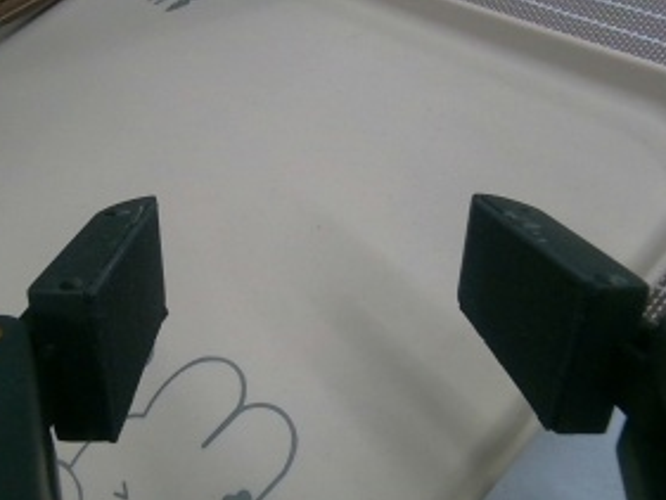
> how far between the surface at x=5, y=396 and the surface at x=240, y=69
[centimetres] Tell me briefly.
They're about 20.1 cm apart.
> Tell which is farther away: the surface at x=321, y=41 or the surface at x=536, y=344. Tell me briefly.
The surface at x=321, y=41 is deeper.
> please estimate depth for the surface at x=240, y=69
[centimetres] Tell me briefly.
The depth is 23.2 cm.
> Now find how far the surface at x=159, y=418 is from the surface at x=333, y=387. [centimetres] Tell me briefly.
I get 5.4 cm.
> Please compare the surface at x=159, y=418 and the surface at x=520, y=347 and say which is nearer to the camera. Tell me briefly.
The surface at x=520, y=347 is nearer.
> Need depth of the surface at x=5, y=396 from the camera. [centimetres] Tell me briefly.
Approximately 5.8 cm.
> Checking: how far is the surface at x=333, y=387 from my camera right now? [centimetres] Tell me briefly.
About 15.0 cm from the camera.
